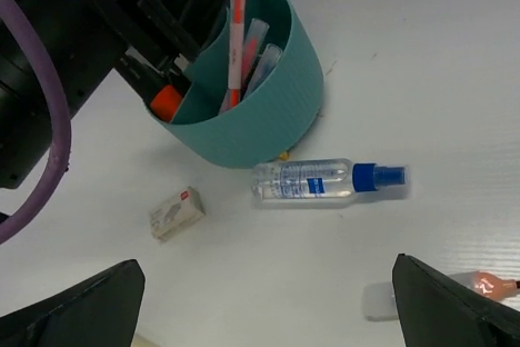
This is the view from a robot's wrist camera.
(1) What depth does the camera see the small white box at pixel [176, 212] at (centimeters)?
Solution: approximately 41.7 cm
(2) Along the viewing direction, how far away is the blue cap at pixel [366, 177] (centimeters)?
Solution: approximately 33.6 cm
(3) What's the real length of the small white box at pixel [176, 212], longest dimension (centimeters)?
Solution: approximately 5.8 cm
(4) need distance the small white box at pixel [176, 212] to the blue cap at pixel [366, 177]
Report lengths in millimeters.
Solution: approximately 186 mm
